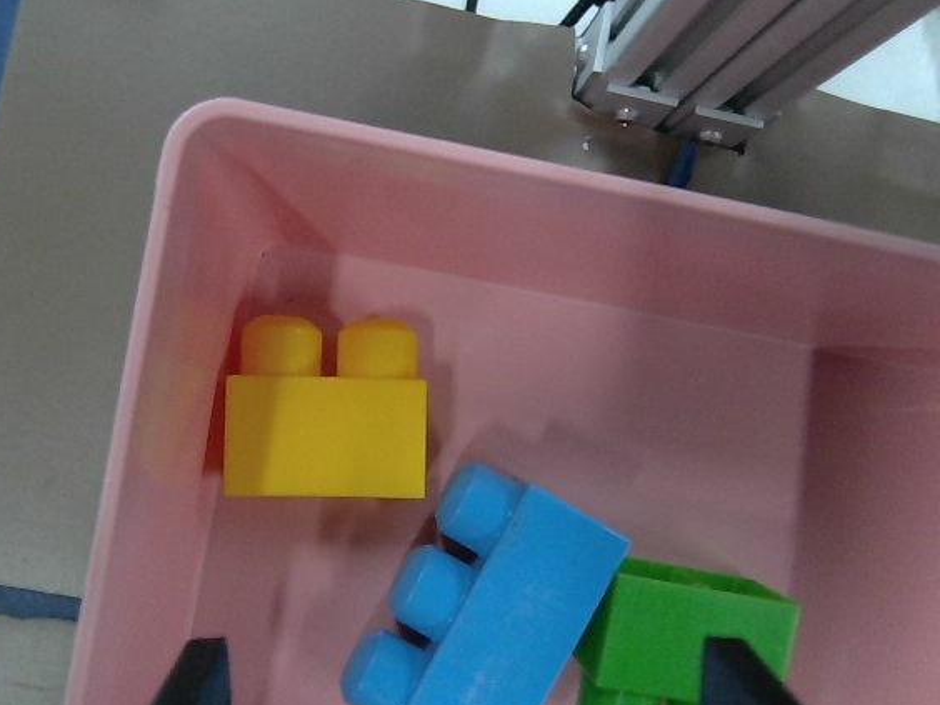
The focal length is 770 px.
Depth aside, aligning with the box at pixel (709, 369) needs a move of 3.8 inches to the right and 1.7 inches up.
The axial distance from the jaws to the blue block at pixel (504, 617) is 3.2 inches.
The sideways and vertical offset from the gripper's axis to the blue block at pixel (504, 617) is 0.6 inches to the right and 1.1 inches down.
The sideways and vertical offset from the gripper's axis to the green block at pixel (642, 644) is 2.4 inches to the right and 1.5 inches down.
